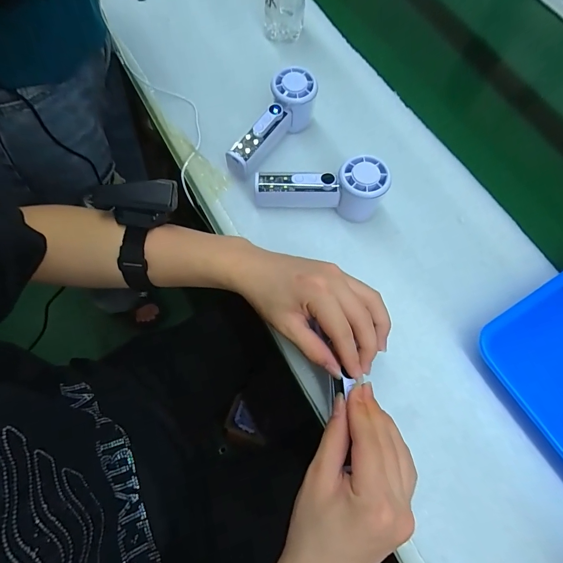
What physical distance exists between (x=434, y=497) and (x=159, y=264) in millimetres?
345

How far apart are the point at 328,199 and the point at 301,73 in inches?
6.52

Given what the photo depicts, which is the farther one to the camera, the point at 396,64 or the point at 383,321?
the point at 396,64

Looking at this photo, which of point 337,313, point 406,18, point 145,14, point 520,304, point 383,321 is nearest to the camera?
point 337,313

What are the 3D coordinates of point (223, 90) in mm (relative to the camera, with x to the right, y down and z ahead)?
(-126, -412, 709)

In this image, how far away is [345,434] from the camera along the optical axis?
27.0 cm

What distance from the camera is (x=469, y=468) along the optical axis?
329 mm

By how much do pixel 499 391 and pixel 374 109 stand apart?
423 millimetres

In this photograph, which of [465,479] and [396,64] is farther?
[396,64]

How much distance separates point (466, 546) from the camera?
306 millimetres

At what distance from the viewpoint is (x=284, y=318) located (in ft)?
0.953

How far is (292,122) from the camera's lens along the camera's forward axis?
43.1 centimetres

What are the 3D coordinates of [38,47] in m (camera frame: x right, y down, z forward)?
(-0.270, -0.261, 0.366)

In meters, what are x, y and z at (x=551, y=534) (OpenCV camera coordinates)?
(0.253, 0.237, 0.308)

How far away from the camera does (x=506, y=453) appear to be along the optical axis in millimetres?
335

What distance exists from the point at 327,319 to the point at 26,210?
0.302 meters

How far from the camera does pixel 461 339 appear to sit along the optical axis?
1.214ft

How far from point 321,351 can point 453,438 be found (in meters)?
0.178

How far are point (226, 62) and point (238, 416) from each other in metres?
0.841

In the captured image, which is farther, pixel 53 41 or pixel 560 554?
pixel 53 41

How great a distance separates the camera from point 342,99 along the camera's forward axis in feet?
1.752

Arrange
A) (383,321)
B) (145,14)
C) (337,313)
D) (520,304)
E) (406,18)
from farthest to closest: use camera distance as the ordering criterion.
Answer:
1. (406,18)
2. (145,14)
3. (520,304)
4. (383,321)
5. (337,313)

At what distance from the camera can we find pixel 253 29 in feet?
2.005
